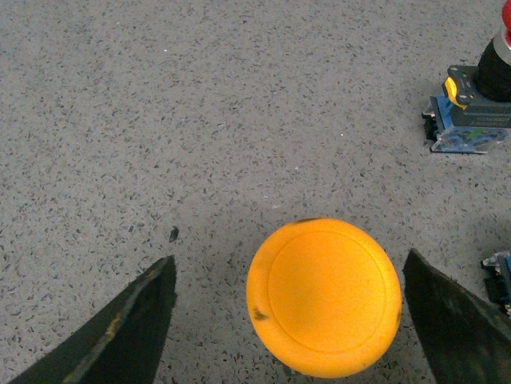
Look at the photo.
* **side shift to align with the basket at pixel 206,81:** can't see any basket
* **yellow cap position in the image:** 322,298
